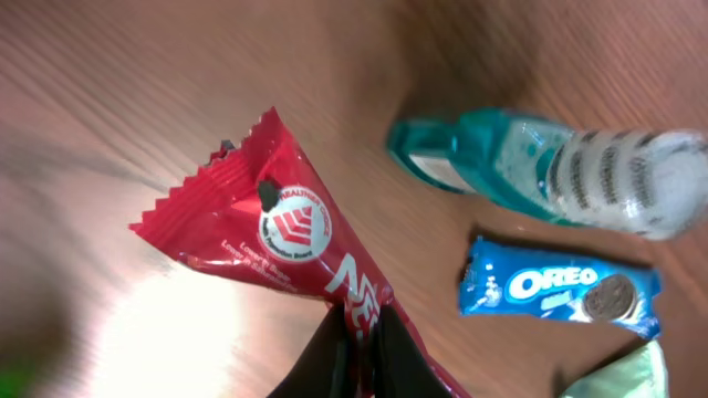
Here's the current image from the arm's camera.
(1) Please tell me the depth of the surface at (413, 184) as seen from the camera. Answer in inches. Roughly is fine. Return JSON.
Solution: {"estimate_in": 10}
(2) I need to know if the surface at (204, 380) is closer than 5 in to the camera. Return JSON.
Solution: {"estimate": false}
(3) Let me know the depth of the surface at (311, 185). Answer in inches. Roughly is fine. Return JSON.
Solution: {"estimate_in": 3}
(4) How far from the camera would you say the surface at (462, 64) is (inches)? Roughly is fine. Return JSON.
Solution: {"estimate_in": 10}
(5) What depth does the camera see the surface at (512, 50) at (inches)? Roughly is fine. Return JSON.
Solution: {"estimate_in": 11}
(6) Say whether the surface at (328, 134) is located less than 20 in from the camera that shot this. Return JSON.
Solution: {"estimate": true}
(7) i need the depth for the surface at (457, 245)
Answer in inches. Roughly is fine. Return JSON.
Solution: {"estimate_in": 11}
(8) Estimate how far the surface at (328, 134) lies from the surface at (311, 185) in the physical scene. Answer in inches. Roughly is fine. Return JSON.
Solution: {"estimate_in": 7}
